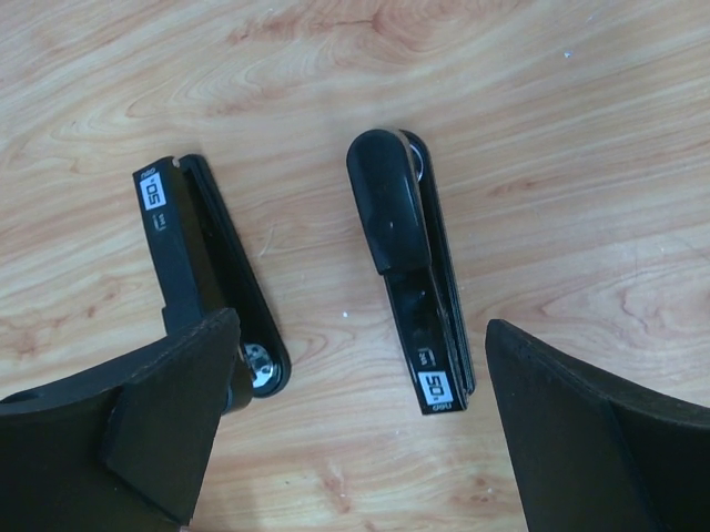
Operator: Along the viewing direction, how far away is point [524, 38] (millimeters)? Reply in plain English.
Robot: Its depth is about 221 mm.
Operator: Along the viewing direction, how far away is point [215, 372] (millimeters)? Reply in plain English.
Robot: Its depth is about 128 mm.
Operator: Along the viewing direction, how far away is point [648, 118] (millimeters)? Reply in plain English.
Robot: Its depth is about 212 mm.
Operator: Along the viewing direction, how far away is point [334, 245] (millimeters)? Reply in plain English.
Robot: Its depth is about 259 mm.
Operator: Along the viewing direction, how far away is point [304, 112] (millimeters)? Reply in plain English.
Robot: Its depth is about 252 mm.
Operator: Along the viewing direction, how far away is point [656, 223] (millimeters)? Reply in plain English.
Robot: Its depth is about 217 mm.
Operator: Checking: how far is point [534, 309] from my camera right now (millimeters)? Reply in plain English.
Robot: Its depth is about 237 mm.
